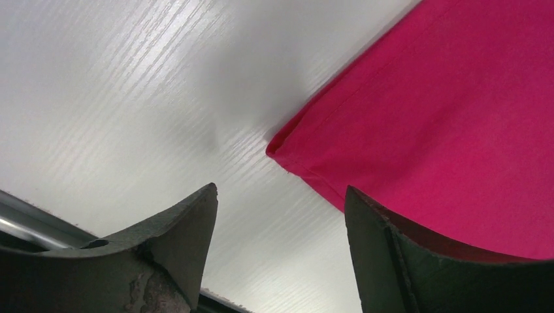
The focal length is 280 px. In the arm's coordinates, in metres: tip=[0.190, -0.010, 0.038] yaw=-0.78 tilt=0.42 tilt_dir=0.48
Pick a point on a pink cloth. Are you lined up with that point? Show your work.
Pink cloth: pixel (426, 130)
Spot straight below the gripper: (272, 163)
Gap right in the picture ≈ 0.098 m
Gap up in the picture ≈ 0.019 m
Picture right, in the arm's axes = (cos(yaw), sin(yaw)) = (cos(-0.78), sin(-0.78)) = (0.711, -0.703)
Picture up, in the arm's axes = (-sin(yaw), cos(yaw)) = (0.703, 0.711)
Move = gap right * picture right + gap up * picture up = 0.098 * (0.711, -0.703) + 0.019 * (0.703, 0.711) = (0.083, -0.055) m
New position = tip + move = (0.190, -0.010) + (0.083, -0.055) = (0.273, -0.065) m
Distance to move = sqrt(0.083^2 + (-0.055)^2) = 0.100 m
Lined up (within 0.02 m)? 0.100 >= 0.02, so no
